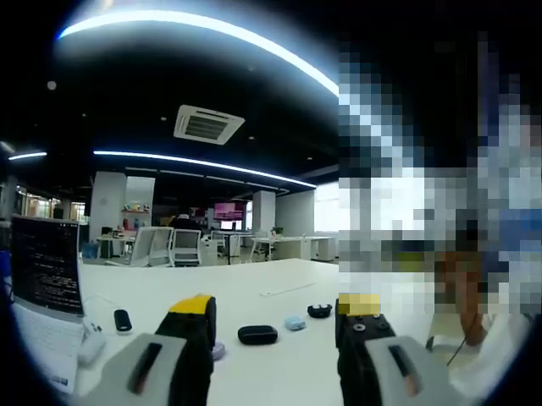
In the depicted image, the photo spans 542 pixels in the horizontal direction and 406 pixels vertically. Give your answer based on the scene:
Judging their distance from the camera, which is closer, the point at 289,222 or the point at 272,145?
the point at 272,145

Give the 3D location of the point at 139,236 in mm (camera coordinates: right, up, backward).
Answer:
(-1104, -182, -1145)

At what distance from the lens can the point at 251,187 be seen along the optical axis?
6.20 meters

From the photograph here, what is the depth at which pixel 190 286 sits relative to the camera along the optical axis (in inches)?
27.34

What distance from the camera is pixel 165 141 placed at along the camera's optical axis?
8.972 feet

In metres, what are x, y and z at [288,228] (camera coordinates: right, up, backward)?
(0.485, -0.529, -6.411)

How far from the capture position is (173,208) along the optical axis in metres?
5.20

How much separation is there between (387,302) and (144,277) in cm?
107.5

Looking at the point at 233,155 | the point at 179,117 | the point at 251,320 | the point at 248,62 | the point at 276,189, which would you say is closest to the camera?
the point at 251,320

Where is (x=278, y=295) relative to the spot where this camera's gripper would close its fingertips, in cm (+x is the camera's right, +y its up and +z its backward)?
(1.6, -27.2, -53.2)

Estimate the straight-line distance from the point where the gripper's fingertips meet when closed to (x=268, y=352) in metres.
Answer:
0.30

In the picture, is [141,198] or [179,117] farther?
[141,198]

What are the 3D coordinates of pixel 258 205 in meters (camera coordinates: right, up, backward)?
(-0.550, 0.305, -6.089)

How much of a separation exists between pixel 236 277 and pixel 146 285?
1.575 ft

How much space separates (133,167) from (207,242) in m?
3.41

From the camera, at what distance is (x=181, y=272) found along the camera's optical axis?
0.89 m

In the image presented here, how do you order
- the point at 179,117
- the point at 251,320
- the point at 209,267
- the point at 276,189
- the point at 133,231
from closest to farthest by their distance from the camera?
the point at 251,320, the point at 209,267, the point at 179,117, the point at 133,231, the point at 276,189

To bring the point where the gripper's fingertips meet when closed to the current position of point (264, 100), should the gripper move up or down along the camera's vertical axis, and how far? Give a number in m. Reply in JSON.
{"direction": "up", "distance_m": 1.561}

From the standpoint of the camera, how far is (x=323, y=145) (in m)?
3.35

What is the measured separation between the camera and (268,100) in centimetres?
202.7

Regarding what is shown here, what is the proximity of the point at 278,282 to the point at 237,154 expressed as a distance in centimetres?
340.4

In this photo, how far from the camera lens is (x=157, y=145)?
2820 mm

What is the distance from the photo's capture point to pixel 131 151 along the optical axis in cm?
270.8

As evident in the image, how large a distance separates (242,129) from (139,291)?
2.81 metres

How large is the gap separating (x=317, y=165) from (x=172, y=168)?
3.97 metres

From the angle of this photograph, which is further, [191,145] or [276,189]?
[276,189]

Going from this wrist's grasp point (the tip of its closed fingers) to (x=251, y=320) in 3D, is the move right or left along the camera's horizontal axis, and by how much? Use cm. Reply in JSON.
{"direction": "left", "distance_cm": 6.6}
